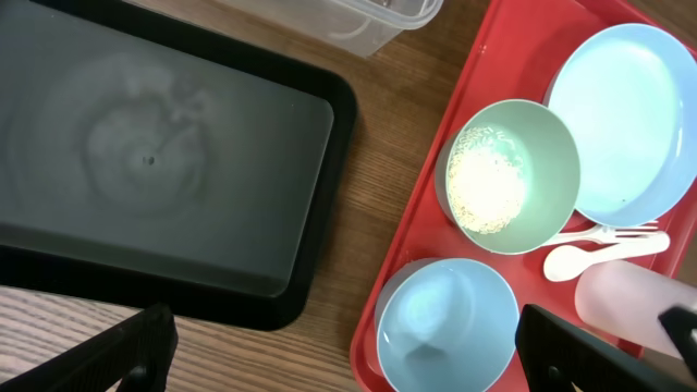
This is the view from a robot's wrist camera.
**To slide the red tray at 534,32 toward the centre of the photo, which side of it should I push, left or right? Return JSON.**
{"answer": "right"}

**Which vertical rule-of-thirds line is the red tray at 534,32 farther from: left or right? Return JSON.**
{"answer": "left"}

